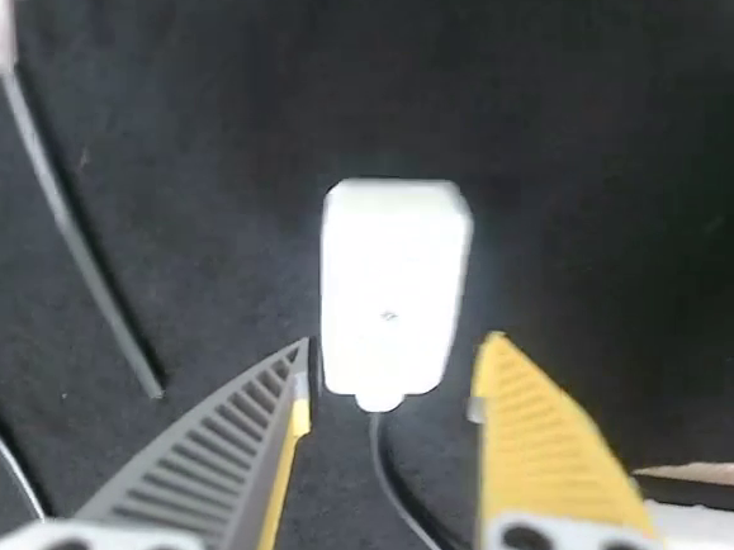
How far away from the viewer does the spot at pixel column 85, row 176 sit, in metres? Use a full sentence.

The distance from the camera to the spot at pixel column 85, row 176 is 0.136 metres.

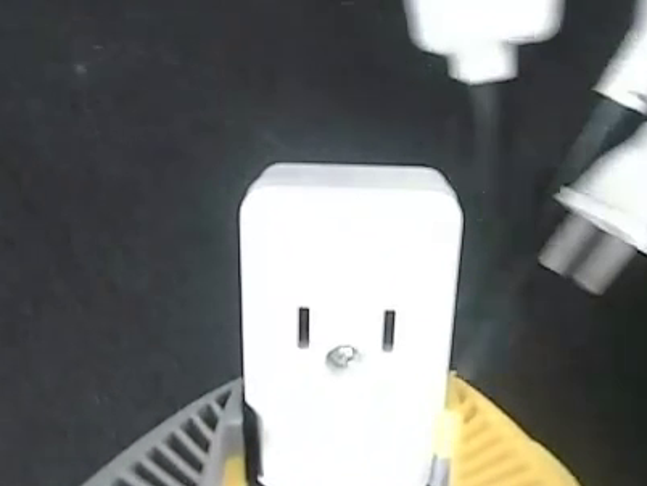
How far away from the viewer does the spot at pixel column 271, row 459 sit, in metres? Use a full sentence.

The distance from the camera to the spot at pixel column 271, row 459 is 0.125 metres.

